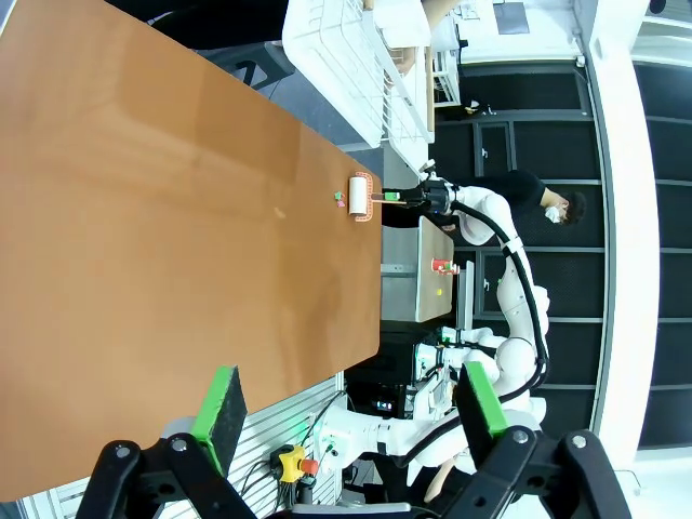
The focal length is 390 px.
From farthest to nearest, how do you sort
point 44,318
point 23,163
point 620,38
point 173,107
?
1. point 620,38
2. point 173,107
3. point 44,318
4. point 23,163

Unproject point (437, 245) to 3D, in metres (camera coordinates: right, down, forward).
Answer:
(0.614, -0.130, 2.581)

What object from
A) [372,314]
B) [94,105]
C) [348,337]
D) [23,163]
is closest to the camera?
[23,163]

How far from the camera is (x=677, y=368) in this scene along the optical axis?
9.426 feet

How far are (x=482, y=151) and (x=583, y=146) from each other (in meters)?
1.135

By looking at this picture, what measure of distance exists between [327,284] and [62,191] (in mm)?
658

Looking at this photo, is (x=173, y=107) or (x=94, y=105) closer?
(x=94, y=105)

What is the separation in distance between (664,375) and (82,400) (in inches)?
177.10

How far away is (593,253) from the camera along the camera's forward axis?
345.8 cm

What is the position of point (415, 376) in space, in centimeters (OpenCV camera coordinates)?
(38.5, 61.3, 207.7)

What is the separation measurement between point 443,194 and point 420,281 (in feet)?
3.934

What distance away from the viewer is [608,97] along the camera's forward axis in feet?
10.203

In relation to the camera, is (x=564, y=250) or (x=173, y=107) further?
(x=564, y=250)

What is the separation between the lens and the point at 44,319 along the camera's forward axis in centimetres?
31.3

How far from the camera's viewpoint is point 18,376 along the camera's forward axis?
10.94 inches

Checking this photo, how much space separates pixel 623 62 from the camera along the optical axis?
298.8 cm

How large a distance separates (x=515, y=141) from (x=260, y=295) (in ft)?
13.063

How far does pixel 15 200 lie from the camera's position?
276 millimetres

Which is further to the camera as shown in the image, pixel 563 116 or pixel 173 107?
pixel 563 116

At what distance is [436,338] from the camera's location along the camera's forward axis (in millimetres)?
2382

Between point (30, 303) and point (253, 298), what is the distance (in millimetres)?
395

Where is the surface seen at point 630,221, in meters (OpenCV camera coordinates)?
(2.765, -0.429, 3.081)

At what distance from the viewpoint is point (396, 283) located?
7.526ft
